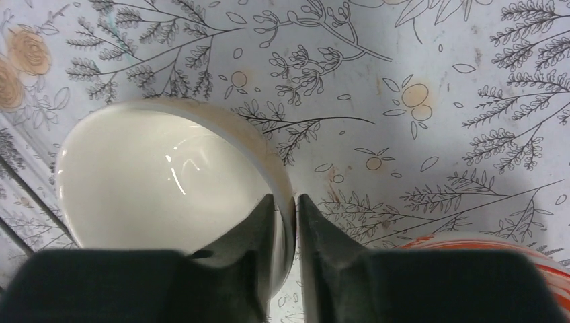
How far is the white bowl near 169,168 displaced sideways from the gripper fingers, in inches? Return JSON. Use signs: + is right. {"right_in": -2.9}
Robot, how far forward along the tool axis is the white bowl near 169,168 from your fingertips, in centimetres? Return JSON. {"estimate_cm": 3.1}
